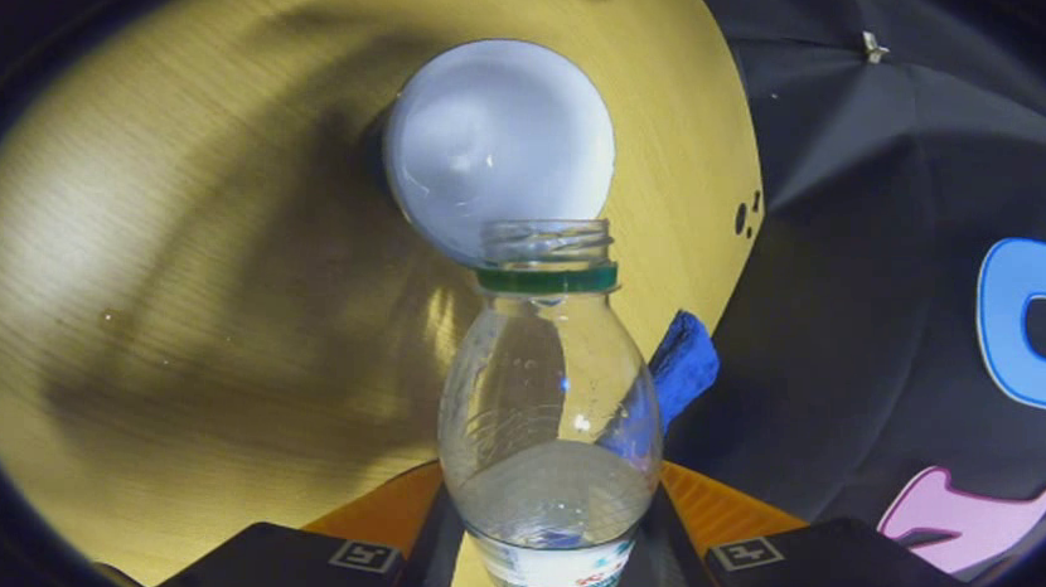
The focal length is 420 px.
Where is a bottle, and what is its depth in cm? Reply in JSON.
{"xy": [551, 410], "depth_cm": 9.4}
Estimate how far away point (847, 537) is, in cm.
6.7
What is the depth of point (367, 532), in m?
0.089
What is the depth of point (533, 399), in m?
0.094
